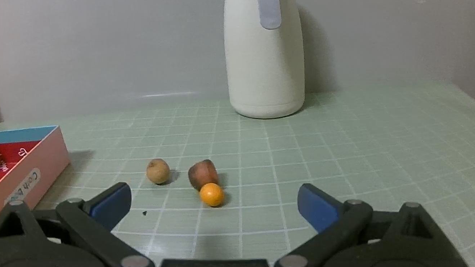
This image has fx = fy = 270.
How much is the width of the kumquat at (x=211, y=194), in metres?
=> 0.024
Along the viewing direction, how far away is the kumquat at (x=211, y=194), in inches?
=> 9.3
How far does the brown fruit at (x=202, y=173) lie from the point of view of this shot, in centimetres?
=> 25.1
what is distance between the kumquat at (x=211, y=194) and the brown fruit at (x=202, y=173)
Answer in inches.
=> 0.9
